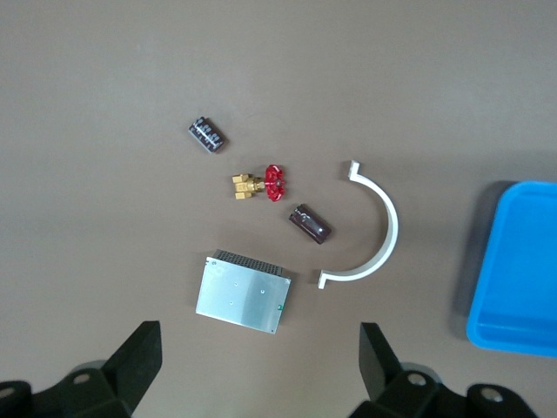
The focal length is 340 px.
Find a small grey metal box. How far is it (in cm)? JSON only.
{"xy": [242, 292], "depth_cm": 51.2}
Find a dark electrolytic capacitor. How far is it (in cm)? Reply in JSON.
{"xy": [302, 217], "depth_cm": 49.2}
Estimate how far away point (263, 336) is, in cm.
57.0
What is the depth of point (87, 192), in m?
0.53
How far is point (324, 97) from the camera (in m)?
0.47
